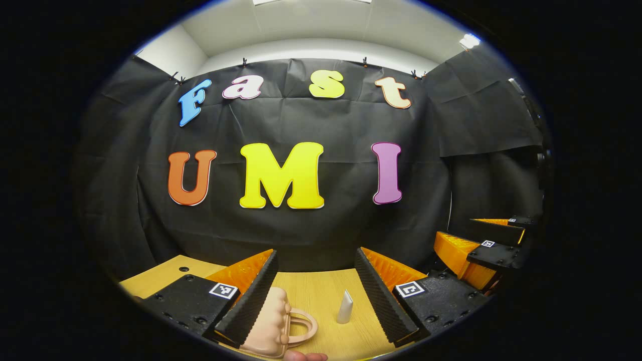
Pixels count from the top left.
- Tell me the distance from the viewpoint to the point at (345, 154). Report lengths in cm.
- 60.7 cm
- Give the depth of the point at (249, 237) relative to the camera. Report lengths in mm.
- 545 mm
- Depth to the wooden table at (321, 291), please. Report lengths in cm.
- 43.6 cm
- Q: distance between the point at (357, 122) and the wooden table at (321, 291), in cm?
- 77.1 cm
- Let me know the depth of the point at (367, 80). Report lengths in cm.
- 65.6 cm
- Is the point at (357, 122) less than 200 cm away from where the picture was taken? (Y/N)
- Y
